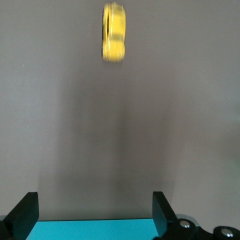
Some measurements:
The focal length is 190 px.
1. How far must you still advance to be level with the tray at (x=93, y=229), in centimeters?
24 centimeters
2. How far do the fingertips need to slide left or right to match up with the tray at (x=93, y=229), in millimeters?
left 21 millimeters
